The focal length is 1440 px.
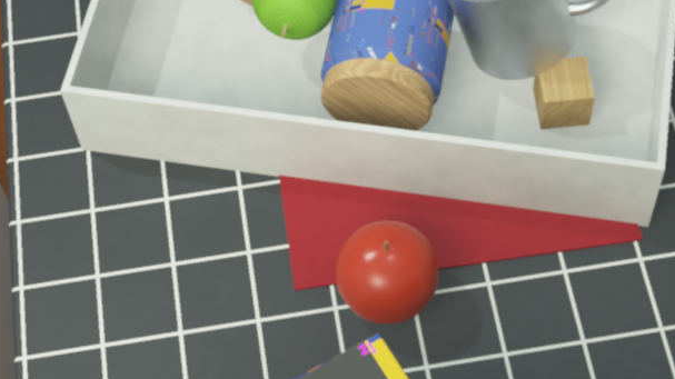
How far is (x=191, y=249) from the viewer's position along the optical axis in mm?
987

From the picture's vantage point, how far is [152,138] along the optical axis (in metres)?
1.000

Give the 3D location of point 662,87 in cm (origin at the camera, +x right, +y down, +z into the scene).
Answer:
(21.6, -6.8, 95.8)

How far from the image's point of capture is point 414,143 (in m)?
0.943

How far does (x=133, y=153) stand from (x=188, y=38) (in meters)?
0.106

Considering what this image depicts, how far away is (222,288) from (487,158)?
0.647ft

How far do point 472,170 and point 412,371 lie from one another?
5.46 inches

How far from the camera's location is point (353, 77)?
0.959m

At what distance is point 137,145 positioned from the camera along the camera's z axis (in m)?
1.012

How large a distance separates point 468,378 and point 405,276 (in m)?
0.084

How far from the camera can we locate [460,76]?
41.17 inches

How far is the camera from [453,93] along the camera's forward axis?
1038 millimetres

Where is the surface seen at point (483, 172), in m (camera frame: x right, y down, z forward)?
(0.097, -0.011, 0.959)

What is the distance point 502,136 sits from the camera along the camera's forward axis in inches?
40.10
